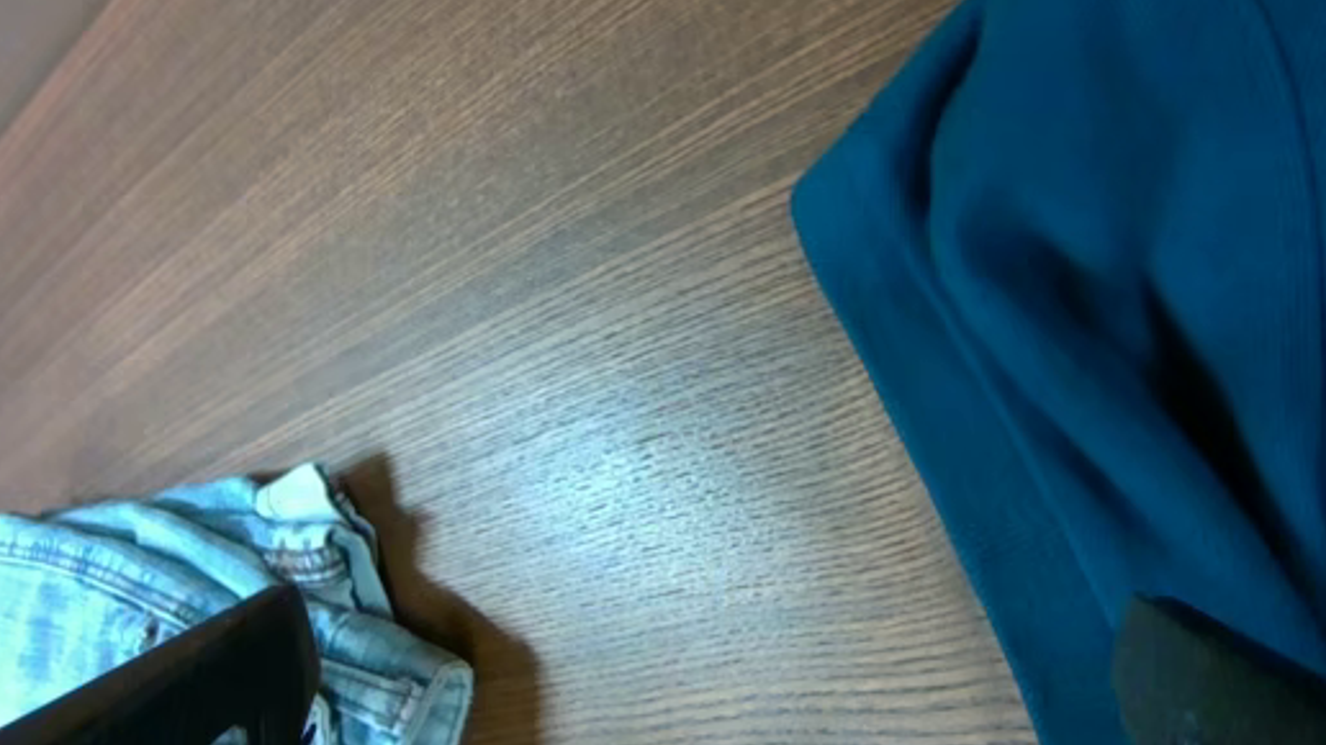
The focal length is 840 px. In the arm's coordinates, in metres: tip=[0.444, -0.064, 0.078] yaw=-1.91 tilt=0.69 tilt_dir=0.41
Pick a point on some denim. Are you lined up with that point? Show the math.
Denim: pixel (109, 574)
Spot straight below the gripper: (944, 519)
Offset right in the picture ≈ -0.297 m
Offset up in the picture ≈ -0.044 m
Picture right, in the arm's axes = (cos(yaw), sin(yaw)) = (cos(-1.91), sin(-1.91)) = (-0.333, -0.943)
Picture up, in the arm's axes = (-sin(yaw), cos(yaw)) = (0.943, -0.333)
Move = offset right × picture right + offset up × picture up = -0.297 × (-0.333, -0.943) + (-0.044) × (0.943, -0.333) = (0.057, 0.295) m
Goal = tip + move = (0.444, -0.064) + (0.057, 0.295) = (0.501, 0.231) m
Length of the move = √(0.057² + 0.295²) = 0.300 m
Lined up (within 0.02 m)? 0.300 ≥ 0.02, so no
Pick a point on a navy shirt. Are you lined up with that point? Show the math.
Navy shirt: pixel (1178, 211)
Spot straight below the gripper: (944, 519)
Offset right in the picture ≈ 0.046 m
Offset up in the picture ≈ 0.054 m
Picture right, in the arm's axes = (cos(yaw), sin(yaw)) = (cos(-1.91), sin(-1.91)) = (-0.333, -0.943)
Picture up, in the arm's axes = (-sin(yaw), cos(yaw)) = (0.943, -0.333)
Move = offset right × picture right + offset up × picture up = 0.046 × (-0.333, -0.943) + 0.054 × (0.943, -0.333) = (0.036, -0.061) m
Goal = tip + move = (0.444, -0.064) + (0.036, -0.061) = (0.480, -0.125) m
Length of the move = √(0.036² + (-0.061)²) = 0.071 m
Lined up (within 0.02 m)? 0.071 ≥ 0.02, so no
